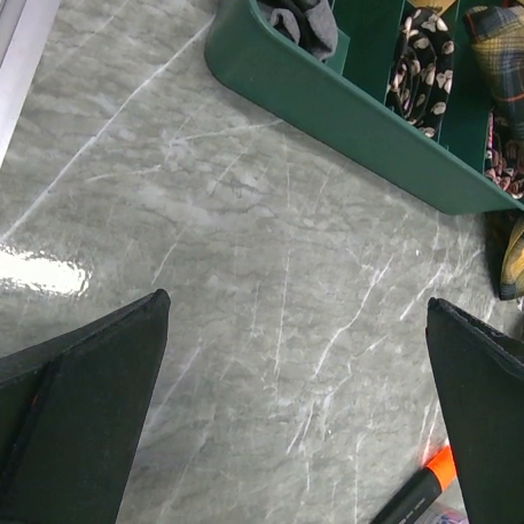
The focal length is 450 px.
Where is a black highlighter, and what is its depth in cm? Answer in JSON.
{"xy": [417, 497], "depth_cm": 36.8}
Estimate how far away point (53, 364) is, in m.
0.087
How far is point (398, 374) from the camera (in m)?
0.390
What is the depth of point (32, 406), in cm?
7.8
